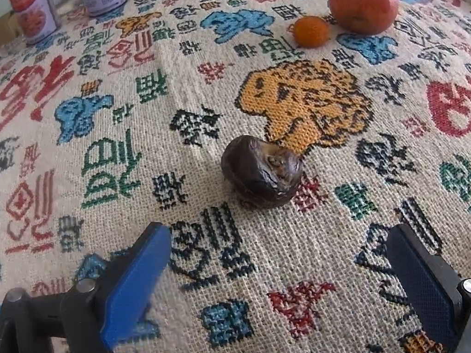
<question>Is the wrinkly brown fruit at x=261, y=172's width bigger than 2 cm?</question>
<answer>yes</answer>
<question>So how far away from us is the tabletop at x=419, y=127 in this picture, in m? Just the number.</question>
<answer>0.180</answer>
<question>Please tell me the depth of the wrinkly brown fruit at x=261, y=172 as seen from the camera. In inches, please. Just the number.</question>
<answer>4.9</answer>
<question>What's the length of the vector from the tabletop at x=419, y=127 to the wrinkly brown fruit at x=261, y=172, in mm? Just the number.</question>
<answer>121</answer>
